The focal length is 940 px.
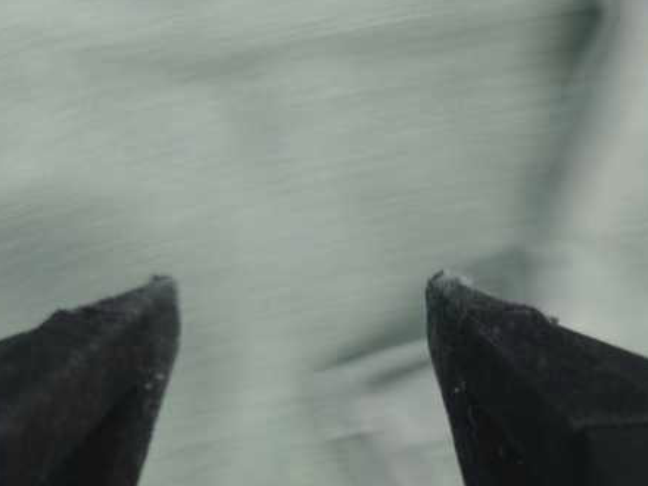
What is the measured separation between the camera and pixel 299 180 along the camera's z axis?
274 mm

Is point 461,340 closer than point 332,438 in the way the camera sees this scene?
Yes

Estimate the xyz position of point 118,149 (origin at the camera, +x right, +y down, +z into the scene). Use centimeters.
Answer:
(-5.8, -2.6, 26.3)

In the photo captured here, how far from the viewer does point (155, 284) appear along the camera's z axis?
0.154 meters

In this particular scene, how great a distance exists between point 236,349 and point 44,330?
148mm

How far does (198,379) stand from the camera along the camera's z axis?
0.272 meters

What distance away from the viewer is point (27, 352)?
0.383ft

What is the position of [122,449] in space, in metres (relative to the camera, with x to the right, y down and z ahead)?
(-0.029, 0.030, 0.136)

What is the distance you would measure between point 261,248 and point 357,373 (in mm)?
47

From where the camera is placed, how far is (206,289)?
0.271 meters

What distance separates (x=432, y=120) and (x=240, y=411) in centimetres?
10.3

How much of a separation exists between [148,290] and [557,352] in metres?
0.066

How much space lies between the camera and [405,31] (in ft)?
0.902

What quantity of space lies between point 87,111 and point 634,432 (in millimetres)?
202

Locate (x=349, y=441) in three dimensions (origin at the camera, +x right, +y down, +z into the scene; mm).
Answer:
(8, 59, 279)

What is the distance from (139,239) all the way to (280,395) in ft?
0.203

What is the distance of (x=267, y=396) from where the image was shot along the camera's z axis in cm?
27.5

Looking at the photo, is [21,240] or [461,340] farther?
[21,240]

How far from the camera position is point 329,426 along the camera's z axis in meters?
0.278

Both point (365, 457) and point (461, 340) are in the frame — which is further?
point (365, 457)

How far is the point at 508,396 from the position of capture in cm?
11.8
